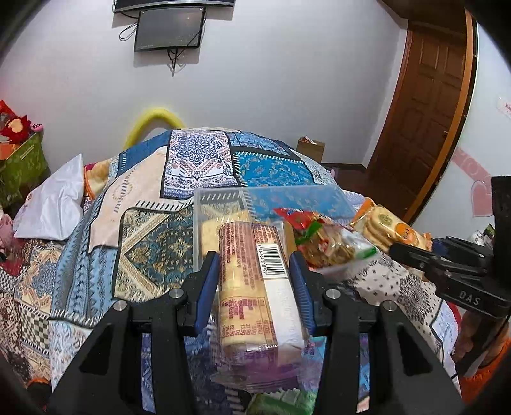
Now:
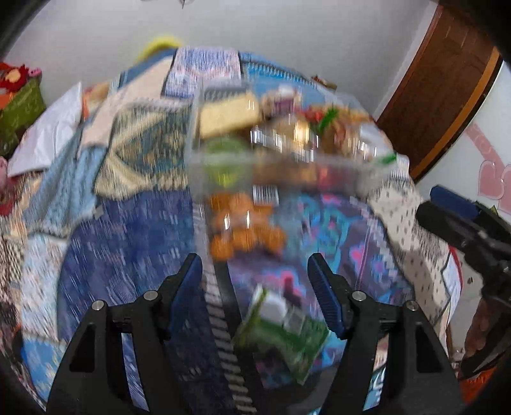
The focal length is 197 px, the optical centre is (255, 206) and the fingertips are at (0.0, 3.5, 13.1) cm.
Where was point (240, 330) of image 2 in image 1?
[250, 403]
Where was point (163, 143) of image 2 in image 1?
[169, 249]
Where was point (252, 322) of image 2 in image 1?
[259, 399]
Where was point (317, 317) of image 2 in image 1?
[309, 388]
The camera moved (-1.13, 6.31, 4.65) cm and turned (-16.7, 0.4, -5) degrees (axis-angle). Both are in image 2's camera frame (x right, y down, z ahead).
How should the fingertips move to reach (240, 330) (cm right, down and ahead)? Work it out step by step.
Match in image 1: (250, 403)
Lens distortion: too large to triangulate
Estimated depth ≈ 13.6 cm
Right of the camera ≈ -1.3 cm
Down from the camera ≈ 10.0 cm
Offset = (right, down, depth) - fingertips = (-1.3, 10.0, 13.6) - (0.0, 3.5, 13.1) = (-1.3, 6.5, 0.5) cm
Between the fingers? no
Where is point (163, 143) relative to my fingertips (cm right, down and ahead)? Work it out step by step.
Match in image 1: (169, 249)
Lens distortion: too large to triangulate
Estimated depth ≈ 25.0 cm
Right of the camera ≈ -13.3 cm
Down from the camera ≈ -9.0 cm
Offset = (right, down, depth) - fingertips = (-13.3, -9.0, 25.0) - (0.0, 3.5, 13.1) = (-13.3, -12.5, 11.9) cm
Between the fingers? no
